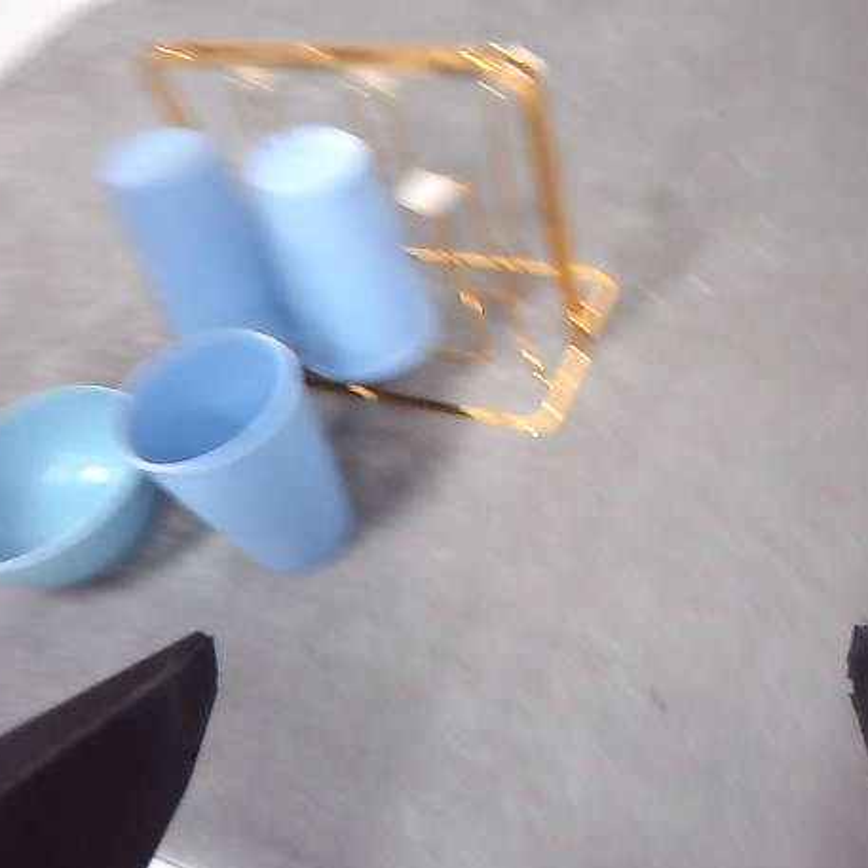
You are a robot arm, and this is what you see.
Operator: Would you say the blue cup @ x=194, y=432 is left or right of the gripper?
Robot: Looks like left.
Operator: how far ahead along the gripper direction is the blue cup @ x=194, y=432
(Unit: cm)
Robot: Still 28.2 centimetres.
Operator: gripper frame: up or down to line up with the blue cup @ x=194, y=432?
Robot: Move the gripper down.
